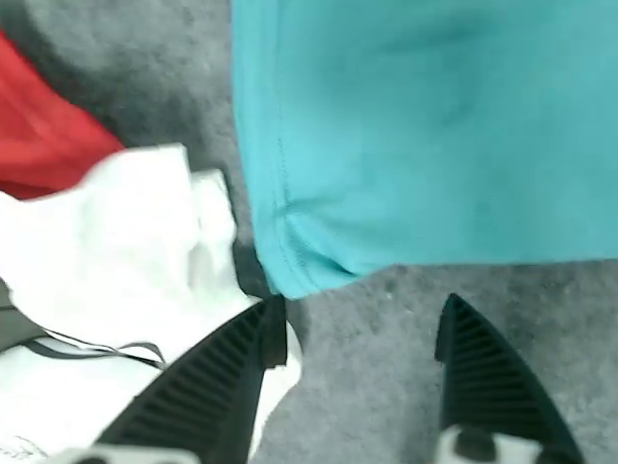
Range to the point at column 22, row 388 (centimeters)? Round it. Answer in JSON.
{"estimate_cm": 22}
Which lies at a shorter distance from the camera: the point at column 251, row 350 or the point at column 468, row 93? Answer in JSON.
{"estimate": "point at column 251, row 350"}
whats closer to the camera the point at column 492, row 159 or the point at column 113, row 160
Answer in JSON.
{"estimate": "point at column 113, row 160"}
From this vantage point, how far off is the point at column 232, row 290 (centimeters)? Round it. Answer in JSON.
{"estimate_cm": 22}
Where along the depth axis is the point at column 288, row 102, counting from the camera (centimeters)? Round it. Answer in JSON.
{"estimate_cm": 21}
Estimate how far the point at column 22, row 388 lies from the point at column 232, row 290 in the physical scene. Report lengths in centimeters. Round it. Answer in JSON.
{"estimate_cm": 11}
